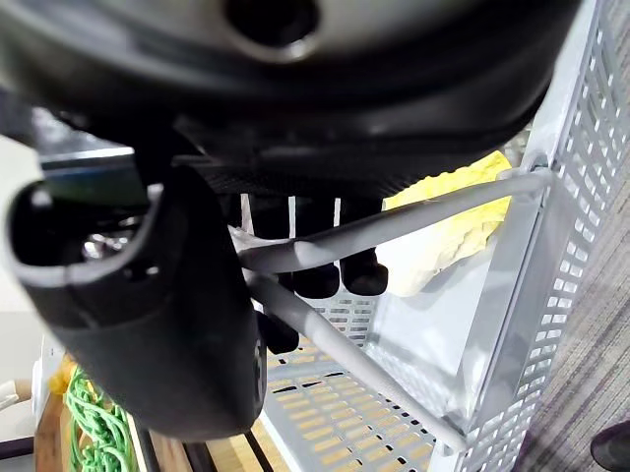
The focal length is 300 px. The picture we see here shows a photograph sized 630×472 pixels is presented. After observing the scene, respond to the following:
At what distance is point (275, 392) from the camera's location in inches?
10.48

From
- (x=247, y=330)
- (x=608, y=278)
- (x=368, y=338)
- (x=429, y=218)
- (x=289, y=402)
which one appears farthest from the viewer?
(x=608, y=278)

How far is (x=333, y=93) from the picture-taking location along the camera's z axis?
0.152ft

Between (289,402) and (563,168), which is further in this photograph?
(289,402)

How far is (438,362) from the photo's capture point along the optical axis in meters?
0.301

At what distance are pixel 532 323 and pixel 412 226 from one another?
4.58 inches

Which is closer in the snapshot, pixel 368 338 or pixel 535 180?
pixel 535 180

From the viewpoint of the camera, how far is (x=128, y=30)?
0.121 feet

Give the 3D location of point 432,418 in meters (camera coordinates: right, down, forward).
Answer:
(0.053, 0.084, 0.140)

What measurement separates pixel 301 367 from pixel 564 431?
2.230ft

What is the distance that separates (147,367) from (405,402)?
0.111 meters

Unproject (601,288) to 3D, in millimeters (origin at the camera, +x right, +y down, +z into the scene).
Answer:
(562, 96, 587)

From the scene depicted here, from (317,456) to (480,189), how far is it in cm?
21.8

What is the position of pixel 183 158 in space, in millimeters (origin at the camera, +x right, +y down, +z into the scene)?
(-24, -14, 53)

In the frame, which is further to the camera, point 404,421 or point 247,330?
point 404,421

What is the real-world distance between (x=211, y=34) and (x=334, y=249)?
0.061 metres

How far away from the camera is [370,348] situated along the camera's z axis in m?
0.382

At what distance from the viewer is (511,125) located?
0.062 metres

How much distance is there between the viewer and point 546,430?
2.113 feet

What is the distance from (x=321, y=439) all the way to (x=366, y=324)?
0.155 meters

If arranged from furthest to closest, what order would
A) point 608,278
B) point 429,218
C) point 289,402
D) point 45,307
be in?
point 608,278 → point 289,402 → point 429,218 → point 45,307

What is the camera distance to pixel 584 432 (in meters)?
0.592

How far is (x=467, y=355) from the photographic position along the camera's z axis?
159 mm
